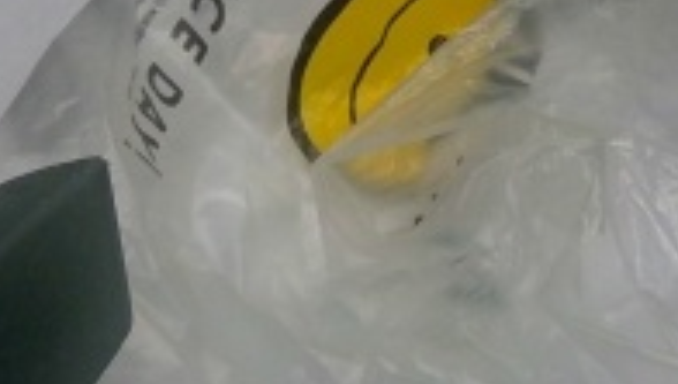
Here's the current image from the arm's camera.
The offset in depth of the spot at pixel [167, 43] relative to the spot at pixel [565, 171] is 0.068 m.
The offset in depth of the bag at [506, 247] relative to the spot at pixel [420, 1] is -0.077 m.
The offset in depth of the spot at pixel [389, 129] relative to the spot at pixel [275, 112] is -0.045 m.
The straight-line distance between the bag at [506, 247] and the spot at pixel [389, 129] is 0.059 m.
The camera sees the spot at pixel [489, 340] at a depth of 0.192 m.
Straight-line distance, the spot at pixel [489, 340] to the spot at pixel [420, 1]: 0.141 m.
